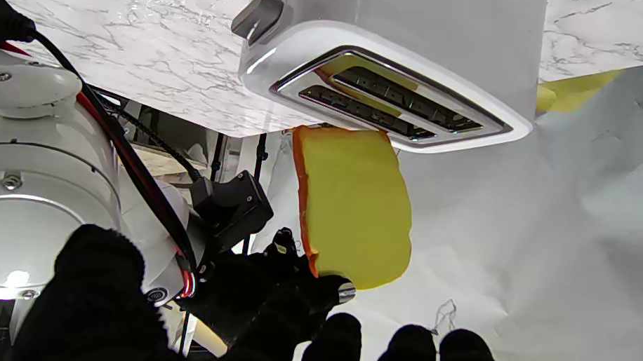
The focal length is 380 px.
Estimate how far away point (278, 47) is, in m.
0.229
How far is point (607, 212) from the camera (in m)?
0.714
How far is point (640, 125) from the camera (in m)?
0.715
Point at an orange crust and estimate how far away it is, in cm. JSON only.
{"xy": [302, 187], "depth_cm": 30.4}
